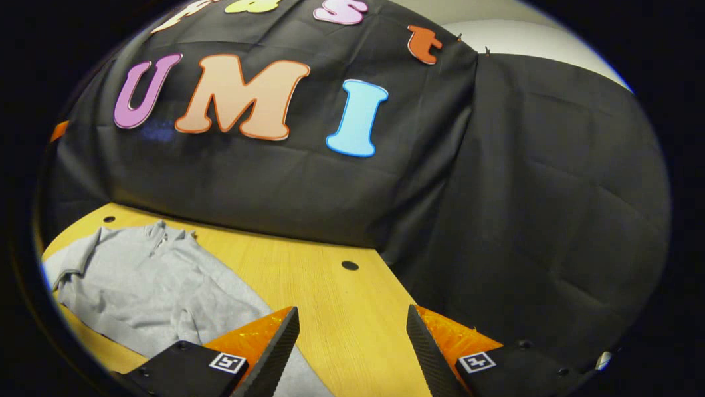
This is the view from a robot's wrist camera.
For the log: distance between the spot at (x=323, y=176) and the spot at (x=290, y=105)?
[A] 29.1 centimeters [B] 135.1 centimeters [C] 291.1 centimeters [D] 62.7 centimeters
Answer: A
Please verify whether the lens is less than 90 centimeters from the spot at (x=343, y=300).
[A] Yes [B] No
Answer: A
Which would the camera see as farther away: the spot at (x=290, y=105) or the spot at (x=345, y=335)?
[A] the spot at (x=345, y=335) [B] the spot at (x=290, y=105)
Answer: B
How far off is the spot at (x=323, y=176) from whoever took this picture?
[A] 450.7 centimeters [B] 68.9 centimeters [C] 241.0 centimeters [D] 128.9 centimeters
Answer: B
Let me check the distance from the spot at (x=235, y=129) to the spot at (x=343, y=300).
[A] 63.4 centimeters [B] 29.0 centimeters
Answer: A
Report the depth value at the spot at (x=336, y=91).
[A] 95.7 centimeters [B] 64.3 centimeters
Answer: B
